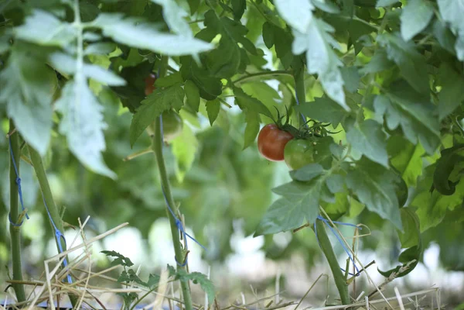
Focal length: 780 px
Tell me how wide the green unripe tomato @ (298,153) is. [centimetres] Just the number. 5
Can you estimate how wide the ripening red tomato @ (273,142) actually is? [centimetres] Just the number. 6
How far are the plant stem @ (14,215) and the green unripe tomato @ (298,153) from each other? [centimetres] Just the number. 51
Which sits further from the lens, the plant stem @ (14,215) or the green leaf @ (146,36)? plant stem
